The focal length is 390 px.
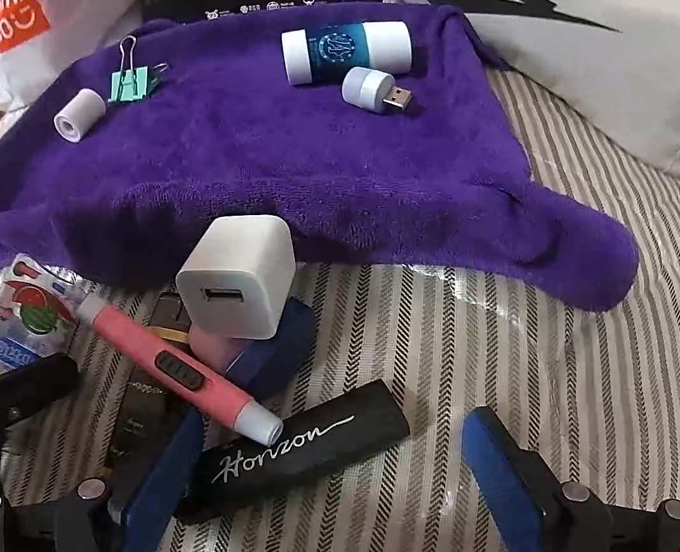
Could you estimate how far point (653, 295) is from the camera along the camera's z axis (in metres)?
0.133

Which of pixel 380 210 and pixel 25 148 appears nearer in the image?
pixel 380 210

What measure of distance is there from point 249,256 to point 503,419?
94 mm

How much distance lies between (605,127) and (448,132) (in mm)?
113

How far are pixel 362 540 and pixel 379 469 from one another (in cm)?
2.4

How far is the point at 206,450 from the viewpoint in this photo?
4.25 inches

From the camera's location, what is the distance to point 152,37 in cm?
25.5

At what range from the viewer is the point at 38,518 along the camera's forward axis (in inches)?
2.09

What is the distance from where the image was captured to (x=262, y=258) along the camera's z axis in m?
0.104

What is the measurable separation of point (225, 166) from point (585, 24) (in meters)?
0.216

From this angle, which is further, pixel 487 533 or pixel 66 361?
pixel 66 361

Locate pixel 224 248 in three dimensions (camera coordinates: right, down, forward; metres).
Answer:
(-0.032, -0.008, 0.106)

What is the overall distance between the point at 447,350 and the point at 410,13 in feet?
0.766

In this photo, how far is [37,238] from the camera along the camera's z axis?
0.148 metres

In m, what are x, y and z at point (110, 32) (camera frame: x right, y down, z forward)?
(-0.239, -0.265, 0.301)

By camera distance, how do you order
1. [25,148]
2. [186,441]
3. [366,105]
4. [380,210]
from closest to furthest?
1. [186,441]
2. [380,210]
3. [366,105]
4. [25,148]

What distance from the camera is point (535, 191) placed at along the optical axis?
4.33 inches

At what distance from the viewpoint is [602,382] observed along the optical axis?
0.381ft

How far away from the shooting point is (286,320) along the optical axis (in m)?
0.119

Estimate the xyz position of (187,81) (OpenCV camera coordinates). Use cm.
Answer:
(-11.2, -14.7, 25.1)

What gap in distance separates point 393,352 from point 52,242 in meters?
0.160

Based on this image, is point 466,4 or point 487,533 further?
point 466,4

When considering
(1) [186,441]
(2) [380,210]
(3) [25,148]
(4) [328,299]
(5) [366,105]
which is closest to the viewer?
(1) [186,441]
